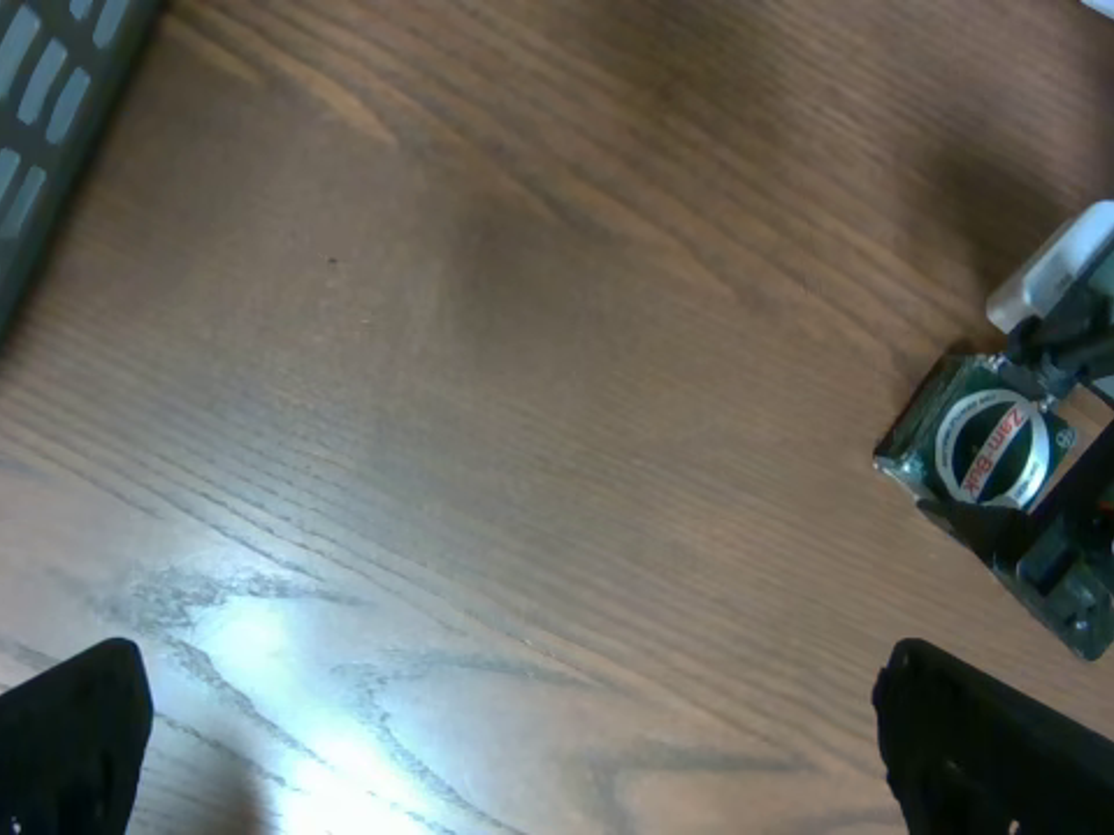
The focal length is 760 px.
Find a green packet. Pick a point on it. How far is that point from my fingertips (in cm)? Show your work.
Where the fingertips would meet: at (498, 686), depth: about 9.5 cm
Green packet: at (973, 448), depth: about 32.3 cm
Forward = object depth - fingertip depth = 32.3 - 9.5 = 22.8 cm
Right of the fingertips: about 20.3 cm
Down from the fingertips: about -2.1 cm
Straight-line distance = sqrt(forward^2 + right^2 + down^2) = sqrt(22.8^2 + 20.3^2 + (-2.1)^2) = 30.6 cm
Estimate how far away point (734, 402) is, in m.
0.34
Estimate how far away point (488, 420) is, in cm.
32.5
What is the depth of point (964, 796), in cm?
8.1
